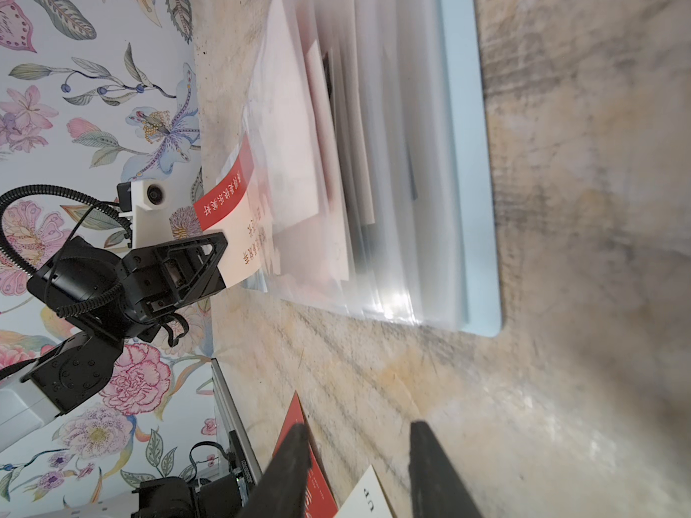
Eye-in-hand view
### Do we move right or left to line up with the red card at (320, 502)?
To bring the tool in line with the red card at (320, 502), nudge it left.

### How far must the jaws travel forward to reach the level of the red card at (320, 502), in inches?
Measured along the approach axis, the fingertips are short of the red card at (320, 502) by 3.8 in.

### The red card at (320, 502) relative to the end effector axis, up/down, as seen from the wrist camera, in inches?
The up/down offset of the red card at (320, 502) from the tool axis, in the gripper frame, is 7.9 in down.

